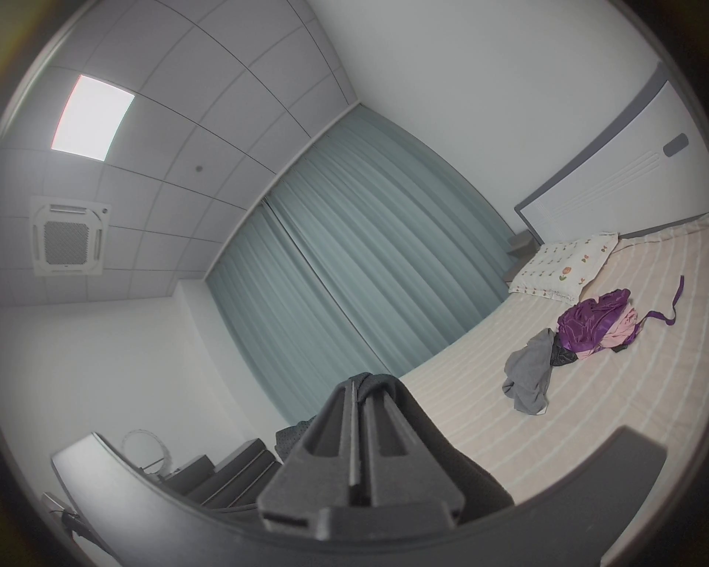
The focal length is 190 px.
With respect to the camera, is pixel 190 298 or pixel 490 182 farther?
pixel 190 298

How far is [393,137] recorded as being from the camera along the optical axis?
5.467 ft

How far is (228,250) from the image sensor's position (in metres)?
2.389

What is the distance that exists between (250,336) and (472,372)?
2422 mm

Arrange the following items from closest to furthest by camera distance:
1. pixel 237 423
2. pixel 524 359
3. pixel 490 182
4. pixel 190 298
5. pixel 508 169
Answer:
1. pixel 524 359
2. pixel 508 169
3. pixel 490 182
4. pixel 237 423
5. pixel 190 298

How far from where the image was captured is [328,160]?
1.894 meters

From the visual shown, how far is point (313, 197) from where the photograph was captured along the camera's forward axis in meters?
1.948

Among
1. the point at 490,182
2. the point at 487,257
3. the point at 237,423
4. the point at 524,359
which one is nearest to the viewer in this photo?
the point at 524,359

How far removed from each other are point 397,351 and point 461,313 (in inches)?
26.39

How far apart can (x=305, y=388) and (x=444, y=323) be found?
1661 millimetres

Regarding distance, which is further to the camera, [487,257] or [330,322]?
[330,322]

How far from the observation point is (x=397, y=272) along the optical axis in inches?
66.49

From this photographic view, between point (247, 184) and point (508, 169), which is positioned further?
point (247, 184)

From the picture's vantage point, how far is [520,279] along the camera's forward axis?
101.2 centimetres

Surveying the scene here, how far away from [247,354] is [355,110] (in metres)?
3.370

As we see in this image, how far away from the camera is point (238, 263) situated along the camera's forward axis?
7.583ft

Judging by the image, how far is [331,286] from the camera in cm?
188.2

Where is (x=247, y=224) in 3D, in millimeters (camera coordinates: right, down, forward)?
(-1402, -785, 2259)

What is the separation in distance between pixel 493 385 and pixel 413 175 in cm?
176.5

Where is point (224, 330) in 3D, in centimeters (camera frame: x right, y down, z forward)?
(-182.1, 65.5, 234.8)

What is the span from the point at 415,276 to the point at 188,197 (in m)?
2.386

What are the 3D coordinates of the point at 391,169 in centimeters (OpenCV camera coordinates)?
(36.8, -111.3, 168.6)

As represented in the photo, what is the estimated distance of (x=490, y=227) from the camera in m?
1.440
